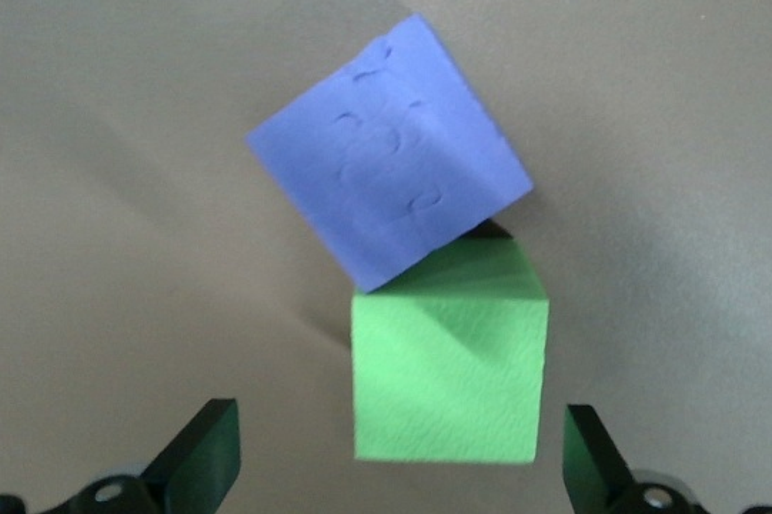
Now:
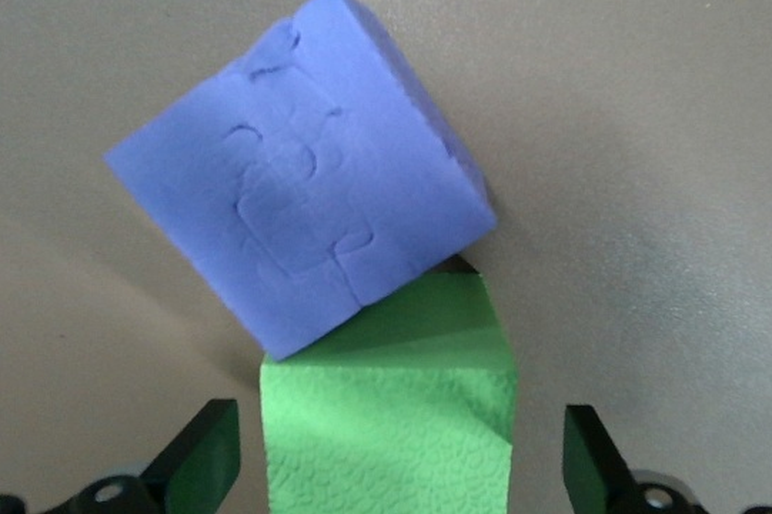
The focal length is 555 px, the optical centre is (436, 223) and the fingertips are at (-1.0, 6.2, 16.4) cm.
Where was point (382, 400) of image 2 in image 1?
[444, 324]
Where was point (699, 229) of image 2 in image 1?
[698, 201]
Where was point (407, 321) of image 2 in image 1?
[462, 268]
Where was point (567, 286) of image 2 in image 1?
[587, 249]
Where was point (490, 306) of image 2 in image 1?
[525, 260]
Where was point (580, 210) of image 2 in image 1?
[597, 186]
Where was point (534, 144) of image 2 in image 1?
[560, 131]
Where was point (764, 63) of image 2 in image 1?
[751, 63]
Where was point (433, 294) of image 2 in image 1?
[478, 252]
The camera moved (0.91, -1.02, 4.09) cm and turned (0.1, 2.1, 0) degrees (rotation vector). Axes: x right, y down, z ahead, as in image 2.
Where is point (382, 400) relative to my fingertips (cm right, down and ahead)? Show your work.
In image 1: (444, 324)
Lens distortion: small
Corrected for the turn = (444, 324) rotated by (-0.1, -2.1, 0) degrees = (424, 325)
Shift in y = 325 - 400 = -75 px
Pixels from centre = 325 - 223 = 102 px
Depth = (focal length × move down - pixels from centre × move ahead) / shift = (555 × (-1.02) - 102 × 4.09) / (-75) = (-566.1 - 417.18) / (-75) = -983.28 / (-75) = 13.1 cm
Right of the camera = (x - centre x) × depth / focal length = (382 - 436) × 13.1 / 555 = -1.3 cm
Down from the camera = (y - centre y) × depth / focal length = (400 - 223) × 13.1 / 555 = 4.2 cm
Offset = (right, down, depth) - fingertips = (-1.3, 4.2, 13.1) - (-1.0, 6.2, 16.4) = (-0.3, -2.0, -3.3) cm
If I closed now, would that point be between the fingertips? no
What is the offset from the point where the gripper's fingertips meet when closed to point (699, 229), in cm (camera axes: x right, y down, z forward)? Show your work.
In image 1: (698, 201)
Lens distortion: small
Corrected for the turn = (698, 201) rotated by (-0.1, -2.1, 0) degrees = (674, 202)
Shift in y = 202 - 229 = -27 px
Pixels from centre = 202 - 223 = -21 px
Depth = (focal length × move down - pixels from centre × move ahead) / shift = (555 × (-1.02) - (-21) × 4.09) / (-27) = (-566.1 - (-85.89)) / (-27) = -480.21 / (-27) = 17.8 cm
Right of the camera = (x - centre x) × depth / focal length = (699 - 436) × 17.8 / 555 = 8.4 cm
Down from the camera = (y - centre y) × depth / focal length = (229 - 223) × 17.8 / 555 = 0.2 cm
Offset = (right, down, depth) - fingertips = (8.4, 0.2, 17.8) - (-1.0, 6.2, 16.4) = (9.4, -6.0, 1.4) cm
If I closed now, would that point be between the fingertips? no
